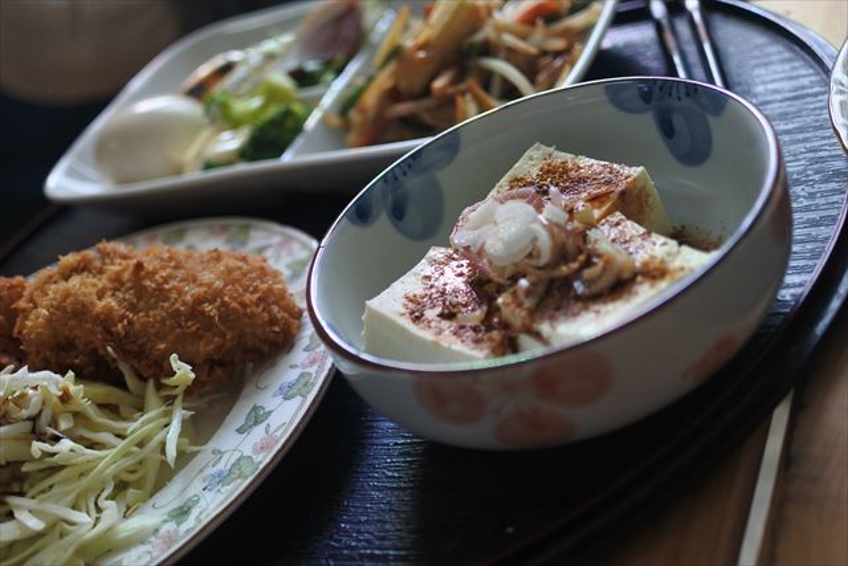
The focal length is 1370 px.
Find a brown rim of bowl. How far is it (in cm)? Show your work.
Position in the image: (545, 354)
Edges: (322, 338), (783, 167)
Span in the image = sqrt((783 - 322)^2 + (338 - 167)^2) = 492 px
Physical span: about 13.9 cm
Distance = focal length * physical span / span in the image = 1370 * 13.9 / 492 = 38.7 cm
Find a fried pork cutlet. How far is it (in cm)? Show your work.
Position in the image: (155, 312)
Edges: (17, 314), (298, 309)
Span in the image = sqrt((298 - 17)^2 + (314 - 309)^2) = 281 px
Physical span: about 10.3 cm
Distance = focal length * physical span / span in the image = 1370 * 10.3 / 281 = 50.2 cm
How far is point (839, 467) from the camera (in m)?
0.39
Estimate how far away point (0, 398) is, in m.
0.46
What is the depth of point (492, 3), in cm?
64.6
